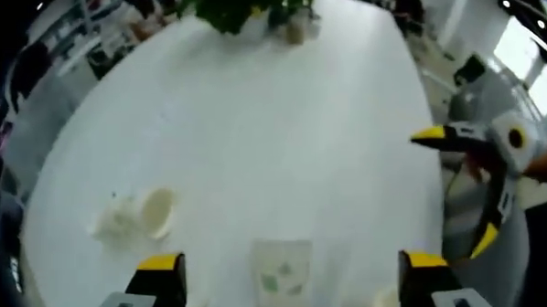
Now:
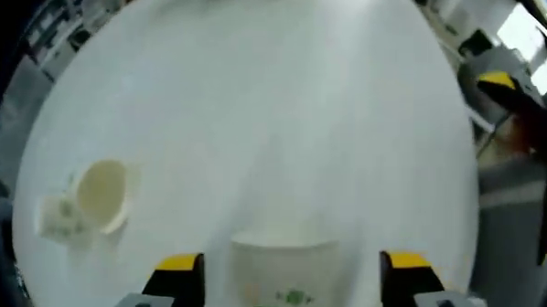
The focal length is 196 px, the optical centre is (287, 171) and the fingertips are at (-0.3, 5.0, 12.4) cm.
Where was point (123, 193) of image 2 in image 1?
[169, 211]
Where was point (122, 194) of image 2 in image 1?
[168, 211]
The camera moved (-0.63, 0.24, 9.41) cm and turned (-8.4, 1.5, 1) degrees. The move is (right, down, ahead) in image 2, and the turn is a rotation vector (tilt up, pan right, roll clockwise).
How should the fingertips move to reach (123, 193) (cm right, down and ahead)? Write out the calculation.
Same point in image 1: (169, 211)
Lens distortion: too large to triangulate
Depth by eye ≈ 15.2 cm
Right of the camera ≈ -17.5 cm
Down from the camera ≈ 2.3 cm
From the fingertips = (right, down, depth) − fingertips = (-17.5, 2.3, 15.2) − (-0.3, 5.0, 12.4) = (-17.2, -2.7, 2.8) cm
Is that point where the fingertips would close? no
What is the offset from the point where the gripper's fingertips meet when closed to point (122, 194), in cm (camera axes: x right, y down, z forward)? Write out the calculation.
Same point in image 1: (168, 211)
Lens distortion: too large to triangulate
Depth by eye ≈ 15.1 cm
Right of the camera ≈ -17.6 cm
Down from the camera ≈ 2.4 cm
From the fingertips = (right, down, depth) − fingertips = (-17.6, 2.4, 15.1) − (-0.3, 5.0, 12.4) = (-17.3, -2.6, 2.7) cm
Is that point where the fingertips would close? no
